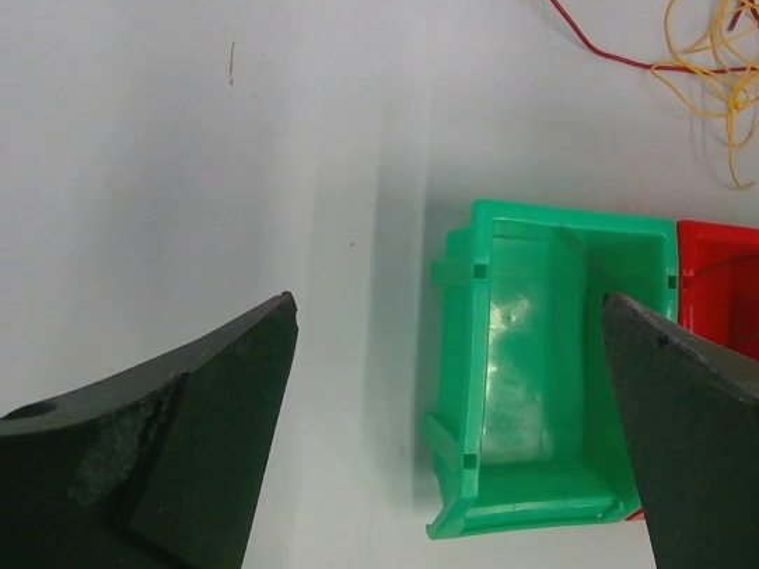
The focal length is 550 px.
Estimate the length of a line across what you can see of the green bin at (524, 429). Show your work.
Real size ~ 17.4 cm
Edges: (540, 525), (560, 211)
Apparent size = sqrt((560 - 540)**2 + (525 - 211)**2) = 315 px
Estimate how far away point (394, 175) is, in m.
0.33
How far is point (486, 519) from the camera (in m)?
0.29
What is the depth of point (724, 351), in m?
0.10
